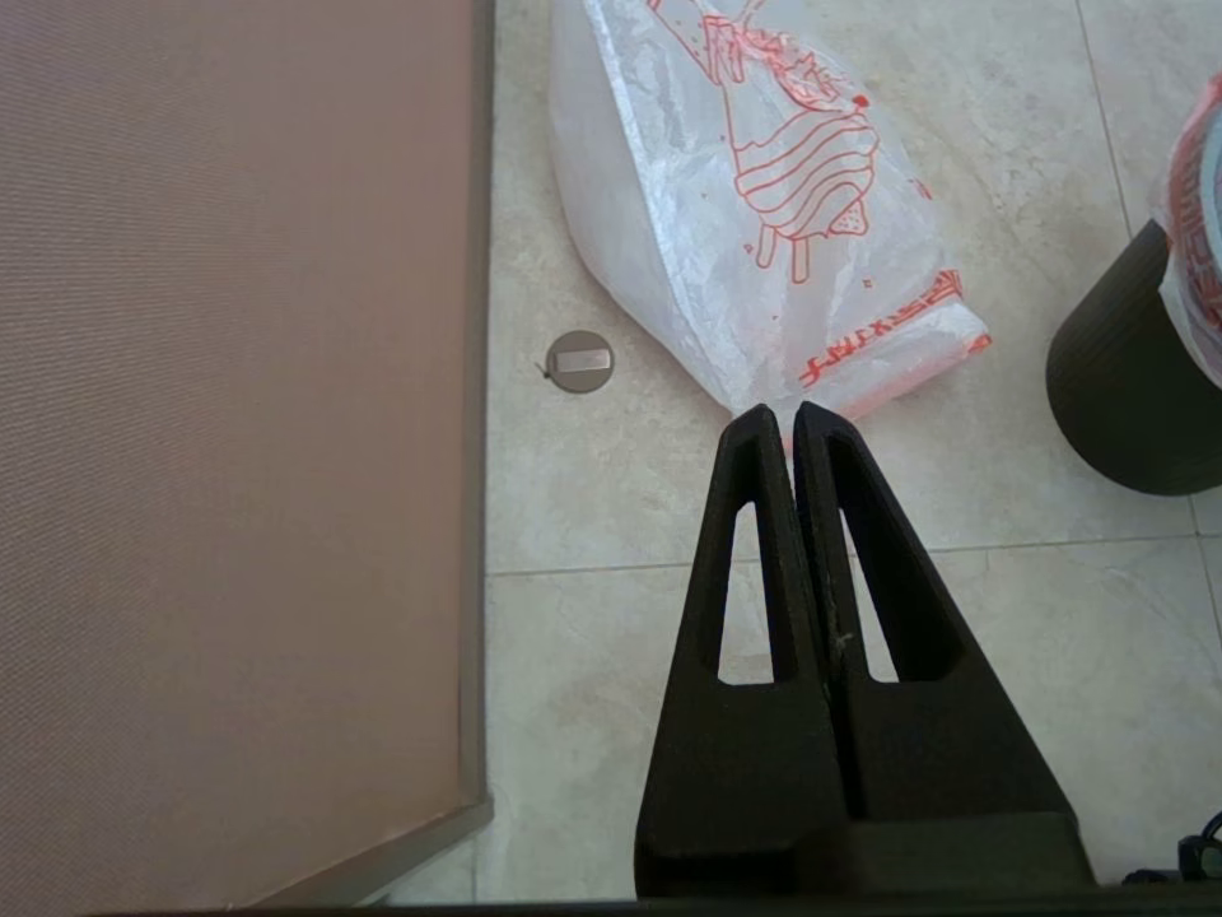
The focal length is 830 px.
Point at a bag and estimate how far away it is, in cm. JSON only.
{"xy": [744, 192], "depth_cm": 67.3}
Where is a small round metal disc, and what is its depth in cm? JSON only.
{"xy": [579, 367], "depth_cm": 72.5}
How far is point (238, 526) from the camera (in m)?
0.364
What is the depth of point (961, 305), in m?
0.642
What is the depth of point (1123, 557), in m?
0.703
